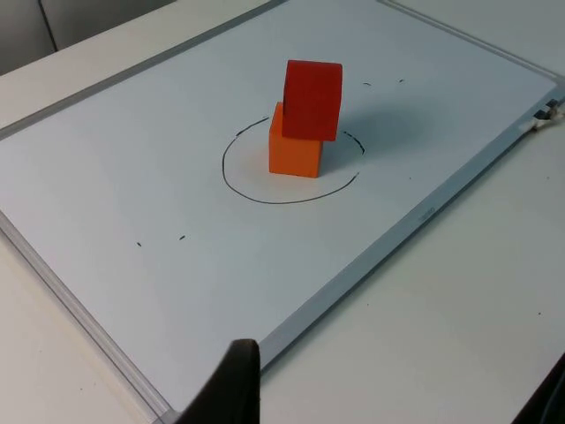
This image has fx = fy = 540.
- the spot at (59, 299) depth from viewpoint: 0.45 m.
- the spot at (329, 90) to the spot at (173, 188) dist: 0.18 m.
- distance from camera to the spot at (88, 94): 0.62 m.
